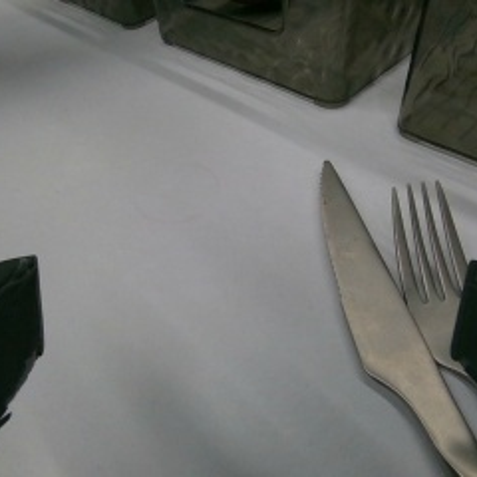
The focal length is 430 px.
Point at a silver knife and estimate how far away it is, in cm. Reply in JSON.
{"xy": [396, 362], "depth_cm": 13.1}
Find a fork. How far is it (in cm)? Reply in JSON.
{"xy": [432, 283], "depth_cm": 14.9}
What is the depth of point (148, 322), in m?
0.155
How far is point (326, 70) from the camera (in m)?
0.209
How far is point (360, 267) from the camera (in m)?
0.153
